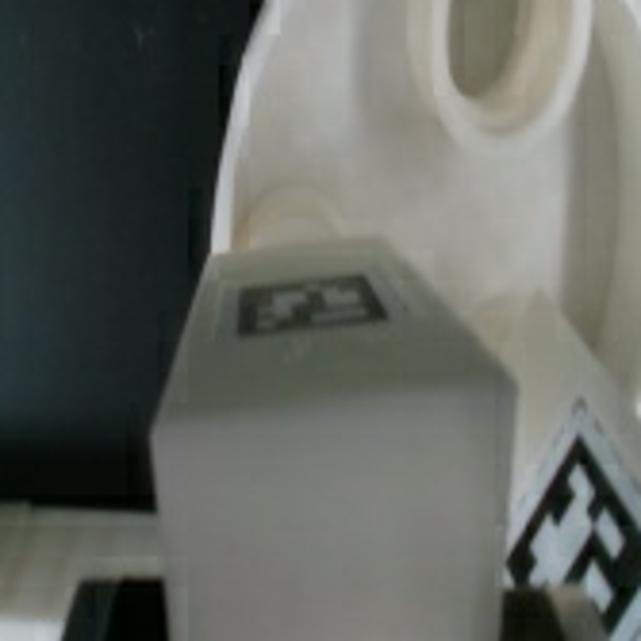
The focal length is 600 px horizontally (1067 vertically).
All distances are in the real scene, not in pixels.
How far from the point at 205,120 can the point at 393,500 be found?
10.1 centimetres

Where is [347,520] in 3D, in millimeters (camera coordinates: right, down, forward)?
(3, 12, 65)

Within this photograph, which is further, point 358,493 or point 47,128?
point 47,128

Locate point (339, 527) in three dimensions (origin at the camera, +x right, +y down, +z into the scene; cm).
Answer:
(0.2, 1.3, 6.6)

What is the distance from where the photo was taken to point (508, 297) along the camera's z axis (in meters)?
0.155

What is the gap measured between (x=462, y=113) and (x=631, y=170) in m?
0.045

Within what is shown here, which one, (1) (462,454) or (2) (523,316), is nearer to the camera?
(1) (462,454)

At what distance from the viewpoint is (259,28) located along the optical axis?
0.120 m

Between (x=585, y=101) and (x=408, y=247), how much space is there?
0.150 feet

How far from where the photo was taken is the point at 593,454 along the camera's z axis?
0.114 metres

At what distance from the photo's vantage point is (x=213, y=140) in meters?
0.152

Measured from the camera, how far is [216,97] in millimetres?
150

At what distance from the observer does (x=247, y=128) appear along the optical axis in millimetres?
130

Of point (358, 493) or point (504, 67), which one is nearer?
point (358, 493)

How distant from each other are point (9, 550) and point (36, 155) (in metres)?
0.057

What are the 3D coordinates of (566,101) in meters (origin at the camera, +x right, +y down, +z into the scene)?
(0.050, -0.025, 0.128)

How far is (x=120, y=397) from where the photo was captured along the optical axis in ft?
0.532

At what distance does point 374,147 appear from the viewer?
0.149 meters

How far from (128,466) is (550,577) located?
10.9 centimetres

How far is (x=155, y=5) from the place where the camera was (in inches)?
5.69

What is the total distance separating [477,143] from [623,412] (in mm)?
41
